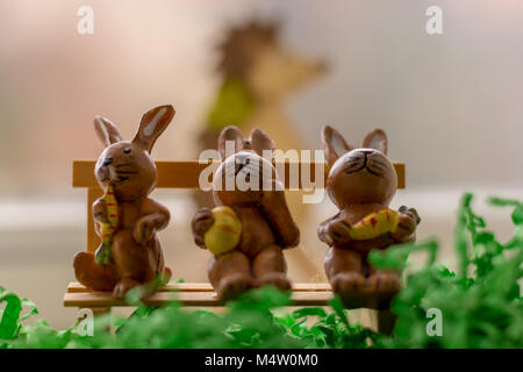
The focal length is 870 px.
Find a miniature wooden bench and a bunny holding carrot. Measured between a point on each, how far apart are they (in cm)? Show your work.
Miniature wooden bench: pixel (190, 288), depth ≈ 23.0 cm
Bunny holding carrot: pixel (126, 210), depth ≈ 22.5 cm
Offset in the image plane ≈ 2.6 cm
Depth offset = 23.0 − 22.5 = 0.5 cm
Distance = √(offset in the image plane² + depth offset²) = √(2.6² + 0.5²) = 2.6 cm
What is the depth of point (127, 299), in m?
0.210
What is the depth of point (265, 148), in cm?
23.9
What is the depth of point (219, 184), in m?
0.224
